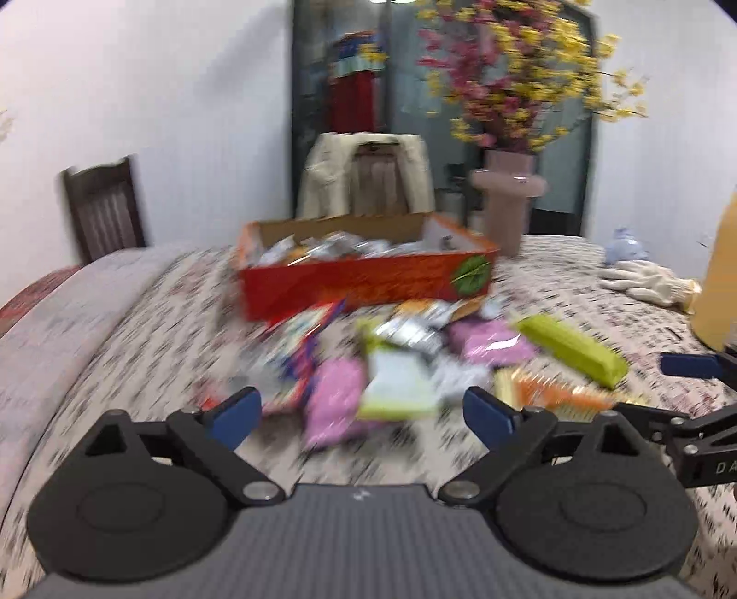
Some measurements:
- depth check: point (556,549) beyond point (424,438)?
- Nope
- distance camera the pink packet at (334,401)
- 9.4 inches
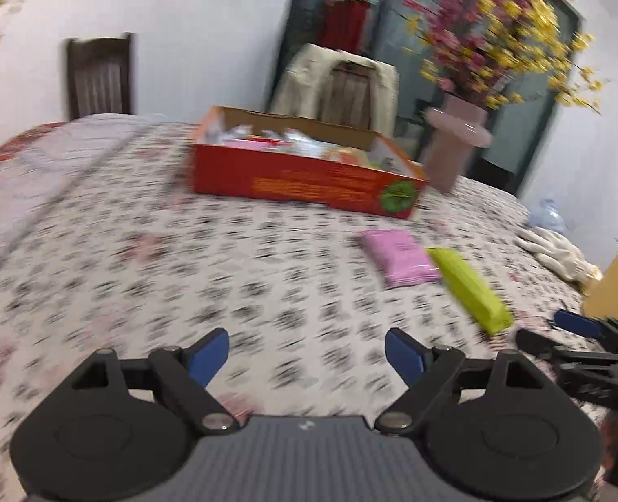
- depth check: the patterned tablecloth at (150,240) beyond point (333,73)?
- Nope
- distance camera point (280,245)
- 12.6 inches
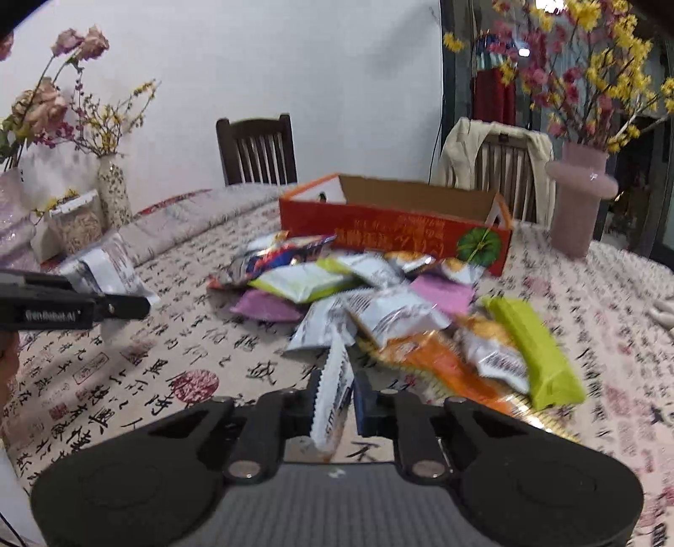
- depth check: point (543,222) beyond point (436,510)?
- Yep
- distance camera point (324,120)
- 57.5 inches
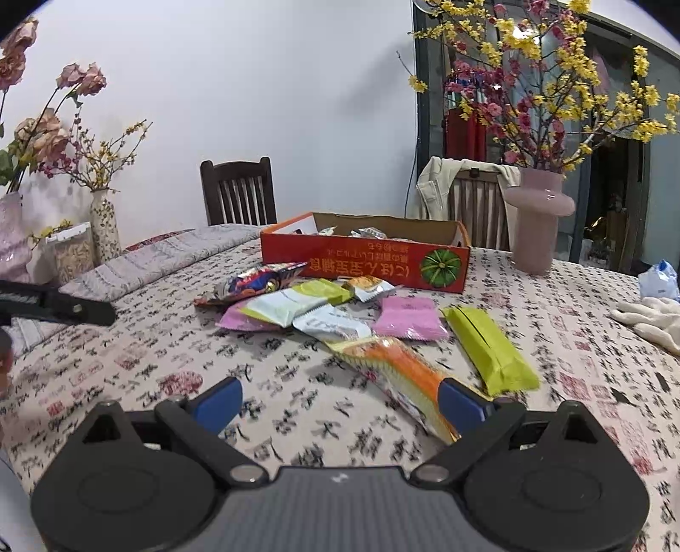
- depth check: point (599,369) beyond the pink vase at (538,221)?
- Nope
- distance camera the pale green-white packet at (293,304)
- 12.7 inches
